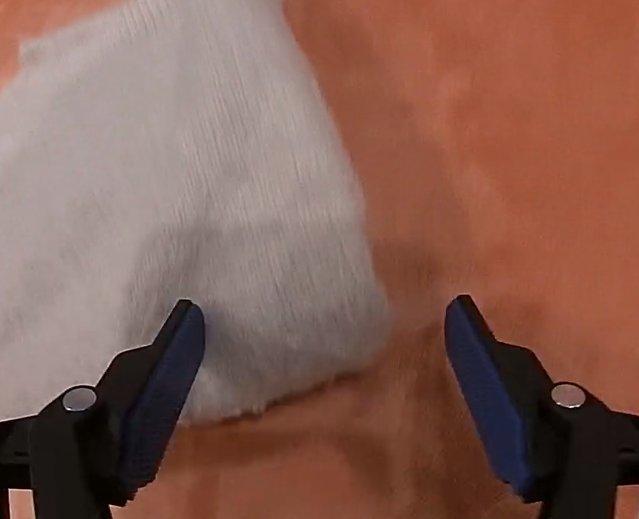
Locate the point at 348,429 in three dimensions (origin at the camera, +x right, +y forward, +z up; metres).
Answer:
(0.009, 0.138, -0.052)

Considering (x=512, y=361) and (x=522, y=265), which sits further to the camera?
(x=522, y=265)

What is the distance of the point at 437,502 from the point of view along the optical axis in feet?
0.395

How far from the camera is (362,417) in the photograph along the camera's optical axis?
0.138m

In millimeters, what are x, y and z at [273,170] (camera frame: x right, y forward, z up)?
(-16, 159, 30)

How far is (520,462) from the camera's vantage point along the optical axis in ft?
0.231

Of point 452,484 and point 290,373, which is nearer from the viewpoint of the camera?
point 452,484

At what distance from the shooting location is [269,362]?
144 mm

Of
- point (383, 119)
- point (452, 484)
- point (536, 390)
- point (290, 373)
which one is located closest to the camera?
point (536, 390)

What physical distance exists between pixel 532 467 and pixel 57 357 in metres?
0.184

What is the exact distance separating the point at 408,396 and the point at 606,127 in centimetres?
11.0

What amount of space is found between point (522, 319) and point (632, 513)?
7.0 centimetres

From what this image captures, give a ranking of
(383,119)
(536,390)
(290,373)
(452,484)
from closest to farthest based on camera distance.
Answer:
(536,390), (452,484), (290,373), (383,119)

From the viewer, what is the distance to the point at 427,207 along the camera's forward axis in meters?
0.152

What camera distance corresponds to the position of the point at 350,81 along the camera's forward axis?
184 mm

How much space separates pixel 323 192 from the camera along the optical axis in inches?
5.92

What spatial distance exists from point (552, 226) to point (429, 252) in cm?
4.0

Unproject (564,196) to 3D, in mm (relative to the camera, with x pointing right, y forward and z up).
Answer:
(78, 135, 18)

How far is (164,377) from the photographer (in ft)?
0.326

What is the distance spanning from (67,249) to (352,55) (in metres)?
0.156

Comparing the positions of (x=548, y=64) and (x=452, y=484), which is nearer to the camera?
(x=452, y=484)

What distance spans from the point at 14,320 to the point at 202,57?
15.7 centimetres

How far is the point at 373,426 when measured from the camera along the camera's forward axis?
136 mm
